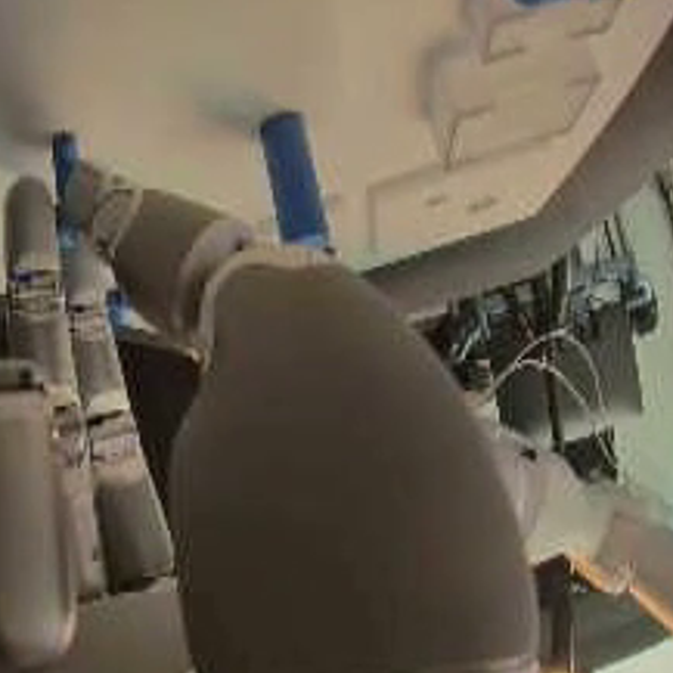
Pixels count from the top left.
What's the distance from my viewpoint to the surface at (215, 103)?
(A) 255mm (B) 129mm
B
What is the distance between the camera and the surface at (153, 94)?
(A) 113mm (B) 78mm (C) 54mm
A
Does the slim peg at (293, 175) lie beyond 200mm of the camera?
(A) Yes (B) No
B
Camera distance of the surface at (476, 175)?
(A) 50mm (B) 144mm (C) 84mm (D) 245mm
D
Am I right that the surface at (240, 79) is closer to the camera than the surface at (386, 147), or not?
(A) No (B) Yes
B
